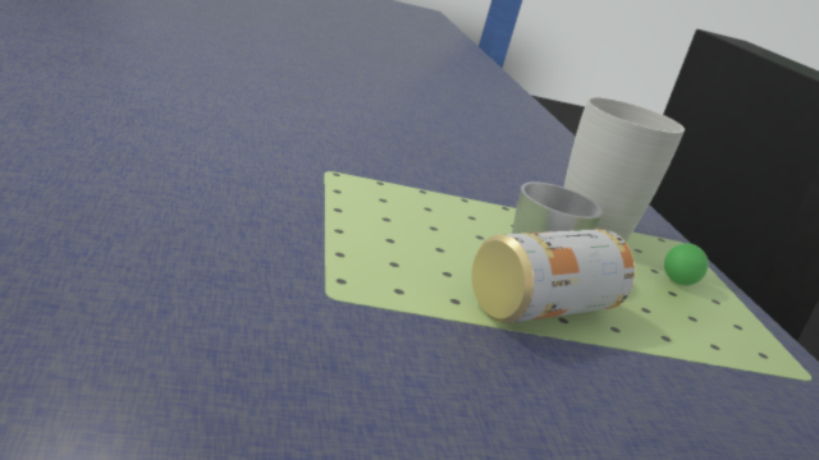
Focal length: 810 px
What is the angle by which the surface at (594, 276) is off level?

65 degrees

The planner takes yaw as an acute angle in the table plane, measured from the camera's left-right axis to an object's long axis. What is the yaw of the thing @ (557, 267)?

34 degrees

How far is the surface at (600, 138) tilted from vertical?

2 degrees

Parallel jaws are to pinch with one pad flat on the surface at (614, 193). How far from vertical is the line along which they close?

84 degrees

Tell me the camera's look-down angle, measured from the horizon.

23 degrees

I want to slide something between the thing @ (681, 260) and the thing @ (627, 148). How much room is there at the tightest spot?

4.3 centimetres

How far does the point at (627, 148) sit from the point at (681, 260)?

11.5 centimetres

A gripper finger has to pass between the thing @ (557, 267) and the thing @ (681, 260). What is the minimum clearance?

11.7 centimetres

